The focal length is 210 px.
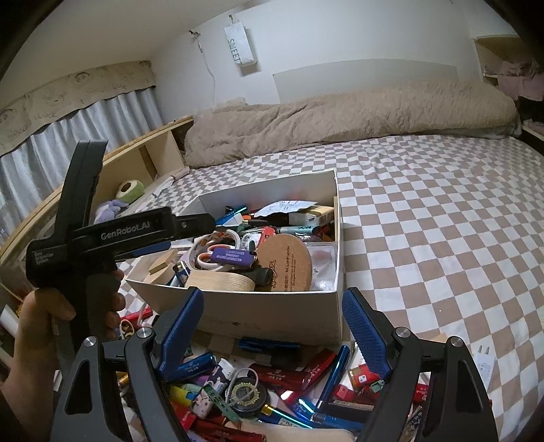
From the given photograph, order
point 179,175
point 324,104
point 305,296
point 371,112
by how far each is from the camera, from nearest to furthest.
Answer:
point 305,296, point 371,112, point 324,104, point 179,175

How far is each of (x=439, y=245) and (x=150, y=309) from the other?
1.768 ft

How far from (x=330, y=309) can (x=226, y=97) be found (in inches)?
54.12

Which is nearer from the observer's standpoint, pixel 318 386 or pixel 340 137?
pixel 318 386

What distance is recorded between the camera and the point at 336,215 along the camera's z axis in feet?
1.08

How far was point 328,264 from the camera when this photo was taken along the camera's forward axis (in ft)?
0.83

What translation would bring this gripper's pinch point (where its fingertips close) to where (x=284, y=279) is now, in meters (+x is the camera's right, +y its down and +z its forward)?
(0.009, 0.010, 0.083)

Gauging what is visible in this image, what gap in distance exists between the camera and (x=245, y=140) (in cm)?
96.5

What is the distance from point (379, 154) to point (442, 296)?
1.857ft

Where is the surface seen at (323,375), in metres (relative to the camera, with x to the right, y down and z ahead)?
(0.055, 0.160, 0.194)

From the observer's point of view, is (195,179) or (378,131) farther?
(195,179)

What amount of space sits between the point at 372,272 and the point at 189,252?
0.930 feet

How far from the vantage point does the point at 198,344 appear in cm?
27.1

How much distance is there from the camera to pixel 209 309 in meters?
0.22

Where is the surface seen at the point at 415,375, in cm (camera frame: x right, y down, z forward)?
(4.5, 4.6, 4.4)

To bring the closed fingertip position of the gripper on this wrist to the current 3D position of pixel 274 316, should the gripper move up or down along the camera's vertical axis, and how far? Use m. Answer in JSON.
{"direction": "down", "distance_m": 0.045}

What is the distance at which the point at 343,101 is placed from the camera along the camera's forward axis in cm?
82.0

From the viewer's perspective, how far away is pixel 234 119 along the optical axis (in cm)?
96.3

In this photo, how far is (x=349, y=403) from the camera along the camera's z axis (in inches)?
5.75

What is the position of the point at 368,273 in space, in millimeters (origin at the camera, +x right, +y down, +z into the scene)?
(142, 59, 290)

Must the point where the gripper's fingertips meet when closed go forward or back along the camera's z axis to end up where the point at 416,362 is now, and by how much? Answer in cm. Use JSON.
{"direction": "back", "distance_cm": 8.0}

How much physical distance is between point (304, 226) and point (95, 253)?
10.63 inches

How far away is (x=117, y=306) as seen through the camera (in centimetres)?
12.7

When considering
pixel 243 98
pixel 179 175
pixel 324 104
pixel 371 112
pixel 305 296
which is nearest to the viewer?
pixel 305 296

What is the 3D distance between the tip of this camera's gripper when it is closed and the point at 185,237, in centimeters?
8.2

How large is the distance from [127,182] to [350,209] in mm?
1044

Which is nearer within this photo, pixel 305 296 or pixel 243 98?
pixel 305 296
